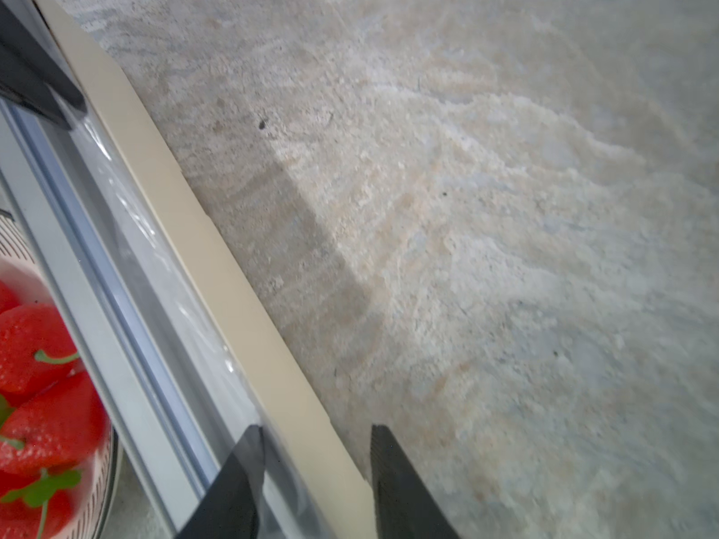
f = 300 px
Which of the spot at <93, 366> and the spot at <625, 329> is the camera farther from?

the spot at <625, 329>

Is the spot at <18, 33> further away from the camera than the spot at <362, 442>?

no

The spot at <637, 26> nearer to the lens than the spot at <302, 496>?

no

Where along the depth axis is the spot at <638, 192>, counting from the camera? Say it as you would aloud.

six inches

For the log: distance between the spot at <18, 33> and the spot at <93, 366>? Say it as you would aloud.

four inches

